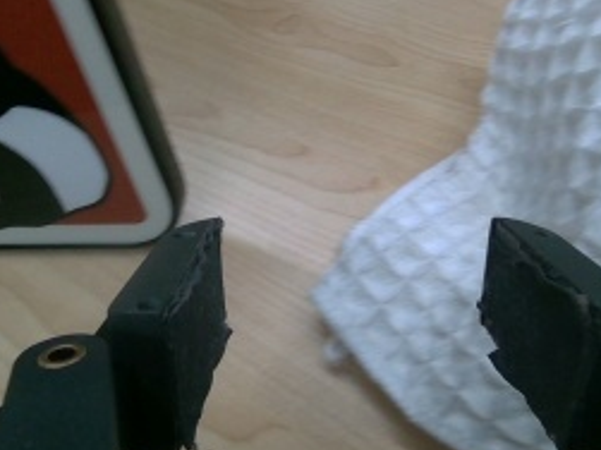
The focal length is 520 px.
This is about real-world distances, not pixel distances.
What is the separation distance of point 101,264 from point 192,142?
0.209ft

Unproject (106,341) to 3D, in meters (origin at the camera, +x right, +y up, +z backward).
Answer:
(-0.025, -0.015, -0.069)

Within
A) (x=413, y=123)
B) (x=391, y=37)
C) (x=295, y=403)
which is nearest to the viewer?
(x=295, y=403)

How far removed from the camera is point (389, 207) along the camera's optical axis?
0.598 feet

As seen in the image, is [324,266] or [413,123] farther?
[413,123]

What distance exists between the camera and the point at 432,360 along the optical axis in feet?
0.470

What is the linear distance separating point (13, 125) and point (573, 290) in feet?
0.542

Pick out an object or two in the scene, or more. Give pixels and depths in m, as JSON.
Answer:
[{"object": "cloth", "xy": [561, 180], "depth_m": 0.142}]

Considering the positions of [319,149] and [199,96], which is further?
[199,96]

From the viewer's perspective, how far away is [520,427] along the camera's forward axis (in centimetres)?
13.3

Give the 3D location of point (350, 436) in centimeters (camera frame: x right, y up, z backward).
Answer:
(1.6, -6.8, -16.5)

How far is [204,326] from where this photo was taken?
8.4 cm

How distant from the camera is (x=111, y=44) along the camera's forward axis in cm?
14.5

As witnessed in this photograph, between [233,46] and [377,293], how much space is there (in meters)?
0.150

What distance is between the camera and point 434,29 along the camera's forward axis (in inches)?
9.17

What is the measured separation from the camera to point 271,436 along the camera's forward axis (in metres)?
0.170

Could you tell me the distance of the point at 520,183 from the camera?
0.168 metres

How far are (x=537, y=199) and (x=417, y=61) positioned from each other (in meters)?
0.098
